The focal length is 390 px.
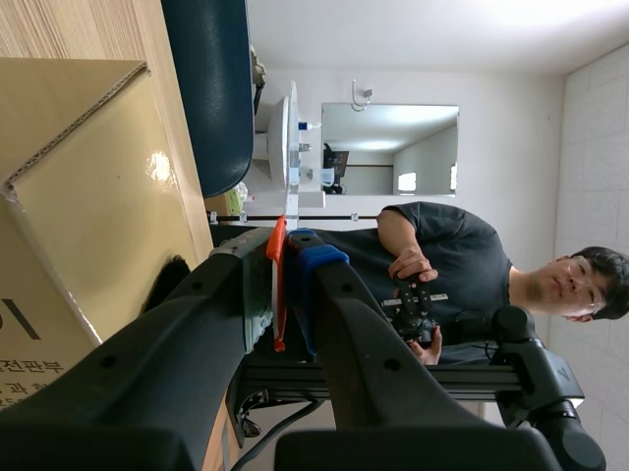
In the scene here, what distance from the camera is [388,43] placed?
2201 millimetres

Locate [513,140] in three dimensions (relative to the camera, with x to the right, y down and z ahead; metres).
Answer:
(1.321, -0.635, 2.607)

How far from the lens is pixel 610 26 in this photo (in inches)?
75.52

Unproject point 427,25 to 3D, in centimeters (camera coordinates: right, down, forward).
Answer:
(55.5, -108.8, 198.2)

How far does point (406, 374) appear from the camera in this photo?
0.06 m

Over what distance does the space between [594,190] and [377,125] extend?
147.4 centimetres

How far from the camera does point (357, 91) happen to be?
2.61m

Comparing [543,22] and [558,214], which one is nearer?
[543,22]

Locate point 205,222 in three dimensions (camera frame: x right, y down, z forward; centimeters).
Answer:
(-17.6, -1.7, 59.2)

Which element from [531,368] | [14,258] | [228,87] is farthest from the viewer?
[531,368]

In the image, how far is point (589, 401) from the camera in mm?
2343

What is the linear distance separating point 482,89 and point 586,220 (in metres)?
1.08

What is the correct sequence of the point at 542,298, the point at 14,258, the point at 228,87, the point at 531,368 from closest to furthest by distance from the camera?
the point at 14,258 → the point at 228,87 → the point at 531,368 → the point at 542,298

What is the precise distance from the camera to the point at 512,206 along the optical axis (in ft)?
8.67

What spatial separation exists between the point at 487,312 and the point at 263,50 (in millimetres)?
2032

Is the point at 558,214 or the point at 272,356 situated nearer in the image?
the point at 272,356

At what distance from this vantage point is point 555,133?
259.2 cm

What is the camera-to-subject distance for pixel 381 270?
38.96 inches

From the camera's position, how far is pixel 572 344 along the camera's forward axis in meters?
2.49

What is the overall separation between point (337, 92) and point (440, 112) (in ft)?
2.38

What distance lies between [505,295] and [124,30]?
1.07m

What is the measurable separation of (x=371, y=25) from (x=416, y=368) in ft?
7.38

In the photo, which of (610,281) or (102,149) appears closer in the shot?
(102,149)
